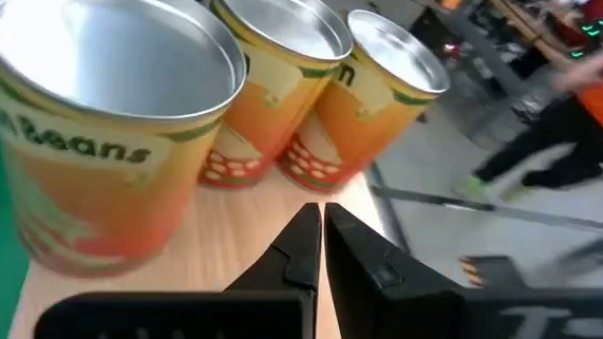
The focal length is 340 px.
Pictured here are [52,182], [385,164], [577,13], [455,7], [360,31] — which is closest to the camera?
[52,182]

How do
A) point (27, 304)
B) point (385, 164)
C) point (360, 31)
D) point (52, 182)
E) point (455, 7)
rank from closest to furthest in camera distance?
point (52, 182) < point (27, 304) < point (360, 31) < point (385, 164) < point (455, 7)

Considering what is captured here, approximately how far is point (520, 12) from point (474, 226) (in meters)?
2.137

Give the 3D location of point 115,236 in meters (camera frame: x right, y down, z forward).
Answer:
(-0.069, 0.025, 0.126)

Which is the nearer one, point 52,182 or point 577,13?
point 52,182

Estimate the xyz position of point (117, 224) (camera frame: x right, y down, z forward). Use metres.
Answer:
(-0.065, 0.020, 0.121)

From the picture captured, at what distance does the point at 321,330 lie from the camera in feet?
0.575

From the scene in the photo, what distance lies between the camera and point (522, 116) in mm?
3382

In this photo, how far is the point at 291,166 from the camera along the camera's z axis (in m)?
0.220

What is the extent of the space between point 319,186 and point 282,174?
0.025 metres

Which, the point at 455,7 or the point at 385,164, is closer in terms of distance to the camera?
the point at 385,164

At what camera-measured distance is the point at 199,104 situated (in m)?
0.106

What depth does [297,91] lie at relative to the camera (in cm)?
14.9

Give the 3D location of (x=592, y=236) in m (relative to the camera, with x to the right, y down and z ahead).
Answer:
(2.375, 0.542, 2.822)

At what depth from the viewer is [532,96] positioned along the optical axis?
337.6cm

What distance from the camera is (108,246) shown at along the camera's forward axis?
0.426ft

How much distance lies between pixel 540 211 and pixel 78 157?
3219 mm

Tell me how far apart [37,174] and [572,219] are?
3.633m

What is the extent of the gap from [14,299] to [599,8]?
12.781 ft

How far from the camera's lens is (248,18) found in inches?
5.28

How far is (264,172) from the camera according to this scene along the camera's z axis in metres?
0.204

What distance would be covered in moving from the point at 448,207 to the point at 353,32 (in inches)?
84.88

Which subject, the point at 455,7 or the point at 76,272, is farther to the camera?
the point at 455,7
